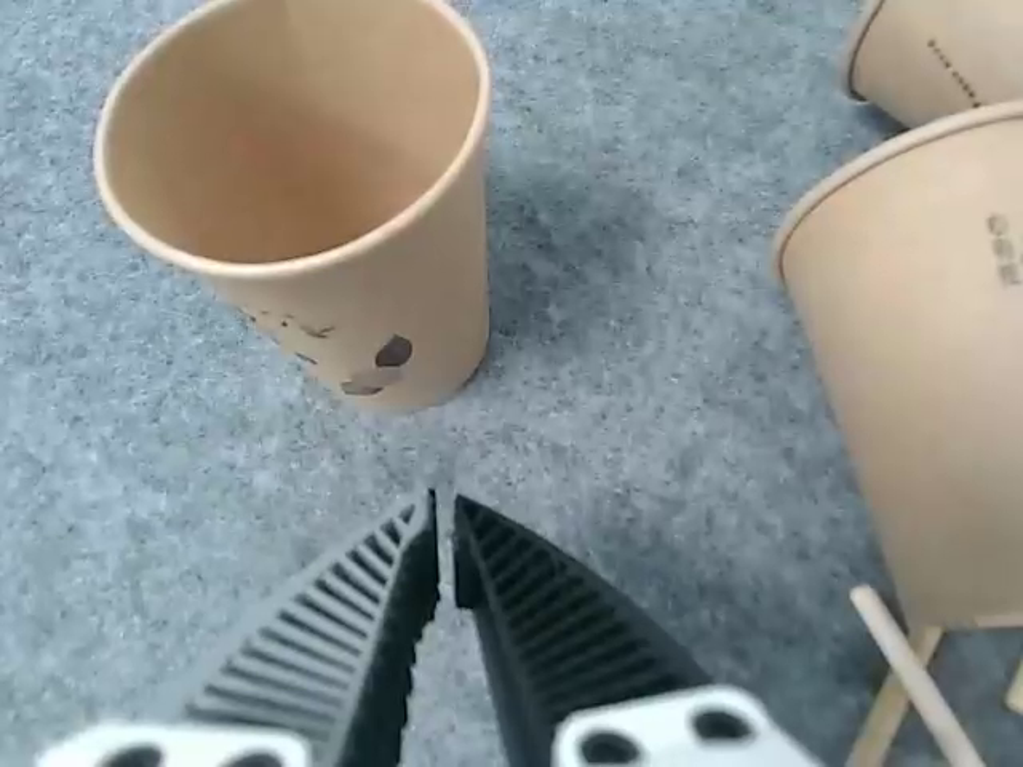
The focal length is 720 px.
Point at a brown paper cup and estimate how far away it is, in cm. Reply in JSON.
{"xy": [290, 147], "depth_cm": 15.5}
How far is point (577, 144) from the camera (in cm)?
19.7
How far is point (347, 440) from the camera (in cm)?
17.4
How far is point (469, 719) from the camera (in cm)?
14.7
